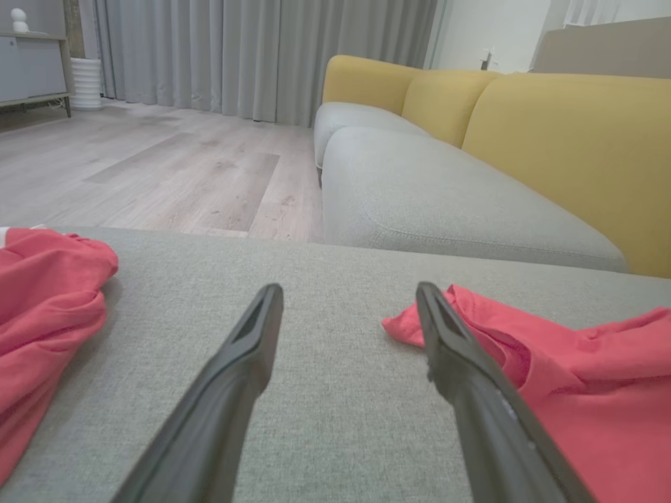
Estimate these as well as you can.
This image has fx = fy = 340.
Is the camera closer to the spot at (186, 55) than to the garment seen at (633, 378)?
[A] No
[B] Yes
[A] No
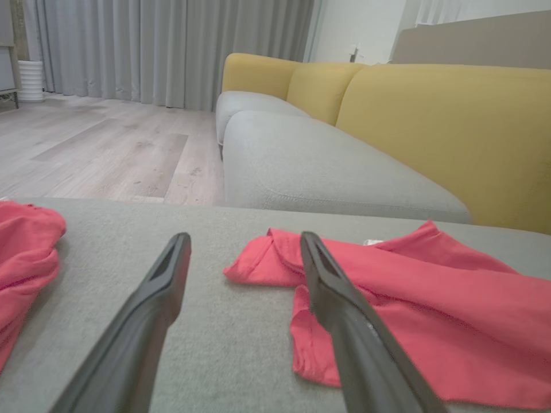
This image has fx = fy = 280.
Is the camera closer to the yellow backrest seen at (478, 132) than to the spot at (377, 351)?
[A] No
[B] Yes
[A] No
